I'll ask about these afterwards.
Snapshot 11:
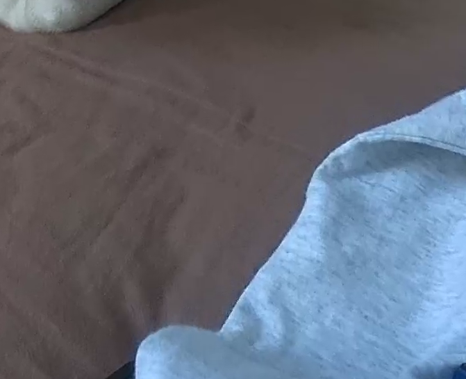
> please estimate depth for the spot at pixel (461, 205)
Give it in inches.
6.9 inches.
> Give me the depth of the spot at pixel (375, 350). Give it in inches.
5.6 inches.
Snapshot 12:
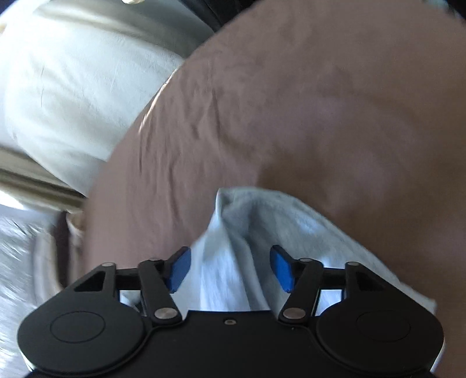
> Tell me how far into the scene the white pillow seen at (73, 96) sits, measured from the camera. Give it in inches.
22.3 inches.
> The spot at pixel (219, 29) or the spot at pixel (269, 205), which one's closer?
The spot at pixel (269, 205).
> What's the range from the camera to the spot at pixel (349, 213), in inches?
5.3 inches.
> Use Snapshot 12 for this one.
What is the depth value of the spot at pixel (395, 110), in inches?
4.9 inches.
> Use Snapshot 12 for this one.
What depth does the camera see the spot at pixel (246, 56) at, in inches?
10.7 inches.
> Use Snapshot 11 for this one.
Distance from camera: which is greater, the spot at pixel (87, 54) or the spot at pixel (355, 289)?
The spot at pixel (87, 54).
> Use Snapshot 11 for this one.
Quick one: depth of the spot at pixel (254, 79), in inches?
10.5 inches.
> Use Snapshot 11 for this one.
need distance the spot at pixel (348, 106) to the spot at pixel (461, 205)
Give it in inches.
3.7 inches.
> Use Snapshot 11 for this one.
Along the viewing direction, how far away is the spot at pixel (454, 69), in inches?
11.4 inches.
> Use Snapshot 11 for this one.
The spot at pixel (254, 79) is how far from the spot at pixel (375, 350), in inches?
6.5 inches.
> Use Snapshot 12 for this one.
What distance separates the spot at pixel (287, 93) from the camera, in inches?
8.0 inches.
